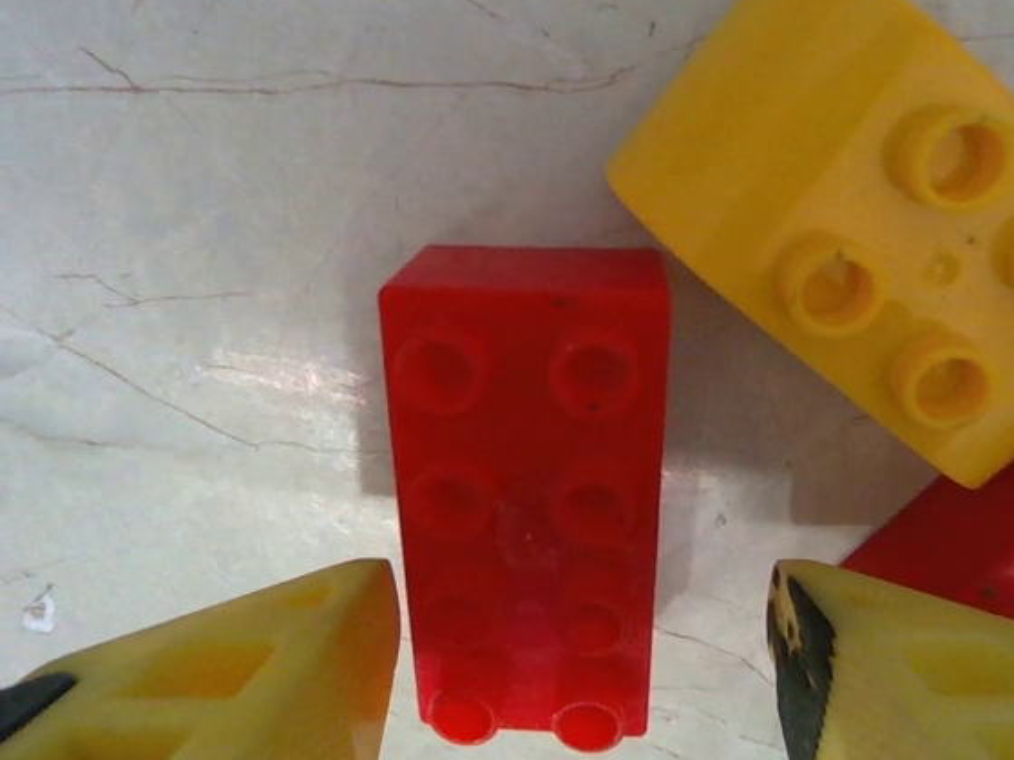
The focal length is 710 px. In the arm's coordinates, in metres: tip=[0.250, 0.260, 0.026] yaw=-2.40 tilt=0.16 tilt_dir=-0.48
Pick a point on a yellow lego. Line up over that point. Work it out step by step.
Yellow lego: pixel (897, 308)
Where the gripper would land: (582, 596)
Offset right in the image ≈ 0.034 m
Offset up in the image ≈ 0.041 m
Image right, in the arm's axes = (cos(yaw), sin(yaw)) = (cos(-2.40), sin(-2.40)) = (-0.737, -0.675)
Image up, in the arm's axes = (-sin(yaw), cos(yaw)) = (0.675, -0.737)
Move = offset right × image right + offset up × image up = 0.034 × (-0.737, -0.675) + 0.041 × (0.675, -0.737) = (0.003, -0.053) m
Goal = tip + move = (0.250, 0.260) + (0.003, -0.053) = (0.253, 0.207) m
Length of the move = √(0.003² + (-0.053)²) = 0.053 m
Lined up already (within 0.02 m)? 0.053 ≥ 0.02, so no
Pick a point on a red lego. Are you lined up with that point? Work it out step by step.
Red lego: pixel (527, 471)
Where the gripper would land: (582, 596)
Offset right in the image ≈ -0.006 m
Offset up in the image ≈ 0.022 m
Image right, in the arm's axes = (cos(yaw), sin(yaw)) = (cos(-2.40), sin(-2.40)) = (-0.737, -0.675)
Image up, in the arm's axes = (-sin(yaw), cos(yaw)) = (0.675, -0.737)
Move = offset right × image right + offset up × image up = -0.006 × (-0.737, -0.675) + 0.022 × (0.675, -0.737) = (0.019, -0.012) m
Goal = tip + move = (0.250, 0.260) + (0.019, -0.012) = (0.269, 0.248) m
Length of the move = √(0.019² + (-0.012)²) = 0.022 m
Lined up (within 0.02 m)? 0.022 ≥ 0.02, so no
